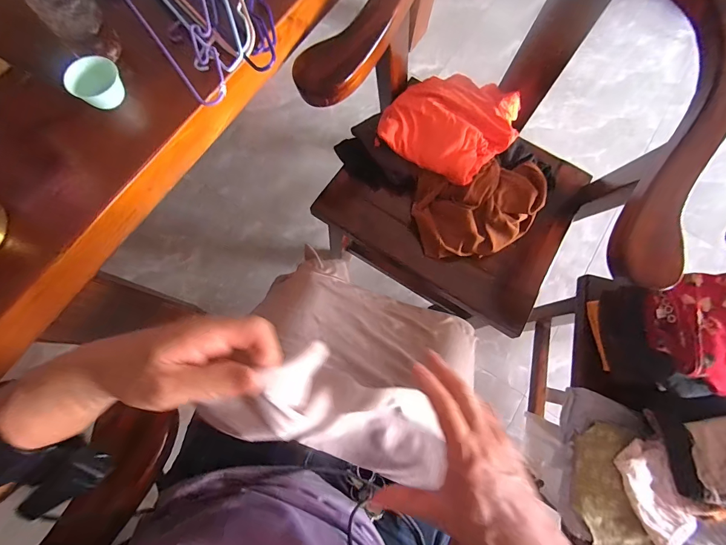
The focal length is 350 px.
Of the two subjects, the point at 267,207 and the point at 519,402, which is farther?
the point at 267,207

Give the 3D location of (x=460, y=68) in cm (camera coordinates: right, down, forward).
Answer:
(38.3, -80.6, 138.9)

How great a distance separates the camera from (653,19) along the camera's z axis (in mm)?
1417

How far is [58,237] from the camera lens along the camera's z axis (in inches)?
17.19

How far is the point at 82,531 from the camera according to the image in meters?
0.35

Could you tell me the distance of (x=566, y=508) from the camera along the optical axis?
0.60 metres

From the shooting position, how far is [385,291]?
1103 mm

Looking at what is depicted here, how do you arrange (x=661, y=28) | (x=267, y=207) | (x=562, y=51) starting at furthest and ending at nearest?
1. (x=661, y=28)
2. (x=267, y=207)
3. (x=562, y=51)

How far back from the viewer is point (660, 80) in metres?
1.42

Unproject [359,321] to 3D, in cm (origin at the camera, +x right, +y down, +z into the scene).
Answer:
(-0.6, 8.1, 57.6)

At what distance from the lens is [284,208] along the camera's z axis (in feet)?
3.78

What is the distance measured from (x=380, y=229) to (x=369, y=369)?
1.061ft

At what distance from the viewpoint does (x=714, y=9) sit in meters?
0.48

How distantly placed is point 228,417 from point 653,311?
23.72 inches

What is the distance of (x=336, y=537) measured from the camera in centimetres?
38.1

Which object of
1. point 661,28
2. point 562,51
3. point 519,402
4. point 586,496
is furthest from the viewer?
point 661,28

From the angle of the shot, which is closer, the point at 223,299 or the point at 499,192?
the point at 499,192

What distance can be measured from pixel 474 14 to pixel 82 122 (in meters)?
1.54

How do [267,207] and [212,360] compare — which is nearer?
[212,360]

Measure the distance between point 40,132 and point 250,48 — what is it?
285mm

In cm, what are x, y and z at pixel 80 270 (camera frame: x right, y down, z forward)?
(-33.9, -0.3, 42.3)

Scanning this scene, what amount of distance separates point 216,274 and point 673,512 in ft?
3.74

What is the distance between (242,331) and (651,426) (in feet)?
2.29
